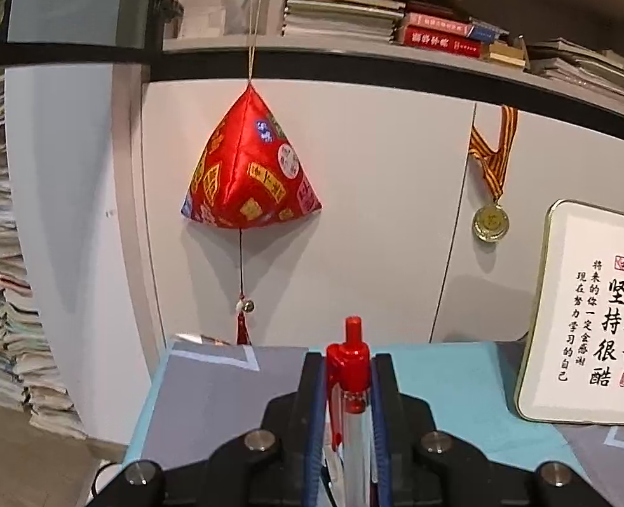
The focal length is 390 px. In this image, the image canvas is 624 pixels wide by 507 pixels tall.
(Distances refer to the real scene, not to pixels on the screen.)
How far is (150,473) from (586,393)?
43.6 cm

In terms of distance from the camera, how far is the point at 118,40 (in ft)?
1.451

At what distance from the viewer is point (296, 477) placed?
0.232 feet

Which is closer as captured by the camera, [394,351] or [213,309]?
[394,351]

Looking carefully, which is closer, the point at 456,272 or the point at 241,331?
the point at 241,331

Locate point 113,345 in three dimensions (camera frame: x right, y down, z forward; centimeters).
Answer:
(-37.4, 16.5, 64.5)

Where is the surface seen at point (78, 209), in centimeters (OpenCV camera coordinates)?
(-37.3, -7.1, 53.8)

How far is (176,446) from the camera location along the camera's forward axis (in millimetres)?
311

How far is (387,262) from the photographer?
25.67 inches

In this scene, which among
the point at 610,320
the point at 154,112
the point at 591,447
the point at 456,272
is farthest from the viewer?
the point at 456,272

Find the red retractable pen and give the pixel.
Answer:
(354, 437)

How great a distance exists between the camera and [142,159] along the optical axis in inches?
22.59

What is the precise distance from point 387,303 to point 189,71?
519 mm

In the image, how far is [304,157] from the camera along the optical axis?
577 mm

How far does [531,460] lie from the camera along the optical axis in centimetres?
29.5

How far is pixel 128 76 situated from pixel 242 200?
0.290m

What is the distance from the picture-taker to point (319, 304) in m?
0.685

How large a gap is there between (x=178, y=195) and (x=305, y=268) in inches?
9.56
